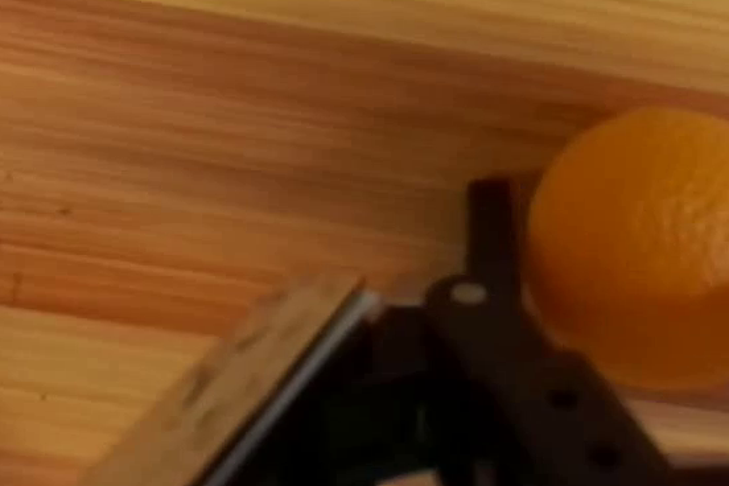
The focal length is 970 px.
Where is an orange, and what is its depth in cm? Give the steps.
Pixel: (666, 210)
Edge pixels: (668, 108), (668, 387)
Apparent size = 387 - 108 = 279 px
Actual size ≈ 4.2 cm
Distance = focal length * actual size / apparent size = 970 * 4.2 / 279 = 14.6 cm
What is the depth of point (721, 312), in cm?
13.8
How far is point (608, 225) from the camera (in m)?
0.139
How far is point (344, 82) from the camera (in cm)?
16.8
